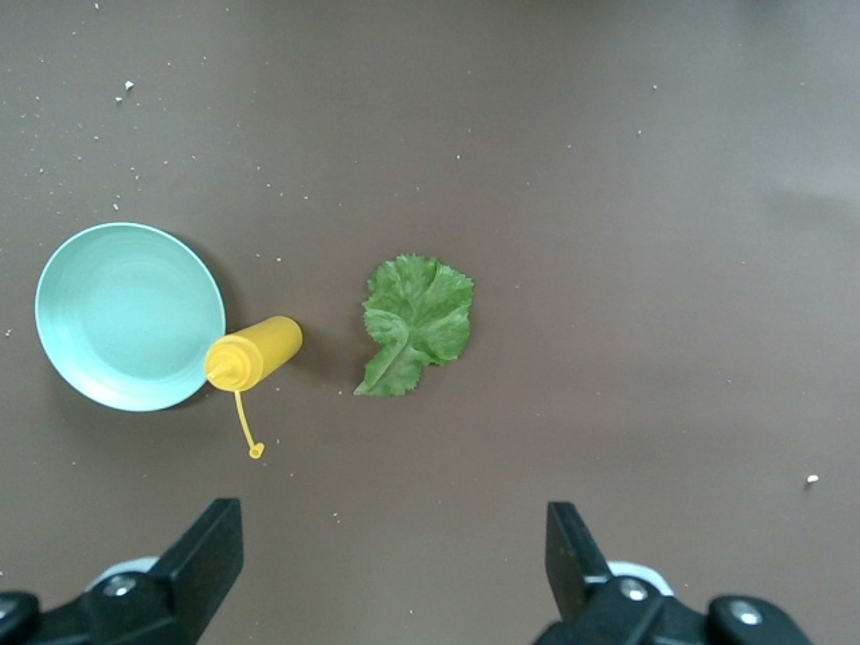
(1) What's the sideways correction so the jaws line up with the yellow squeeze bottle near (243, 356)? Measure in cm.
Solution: Just about 13.7 cm left.
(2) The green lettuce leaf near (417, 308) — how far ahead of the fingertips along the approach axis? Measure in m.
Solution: The green lettuce leaf near (417, 308) is 0.390 m ahead.
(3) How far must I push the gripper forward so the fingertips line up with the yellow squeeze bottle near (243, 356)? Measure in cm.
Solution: Around 25.2 cm forward.
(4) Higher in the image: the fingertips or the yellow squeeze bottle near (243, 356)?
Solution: In the image, the yellow squeeze bottle near (243, 356) appears higher than the fingertips.
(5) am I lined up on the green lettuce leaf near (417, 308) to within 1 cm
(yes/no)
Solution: No
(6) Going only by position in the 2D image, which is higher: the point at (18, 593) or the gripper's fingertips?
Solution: In the 2D image, the gripper's fingertips appear higher than the point at (18, 593).
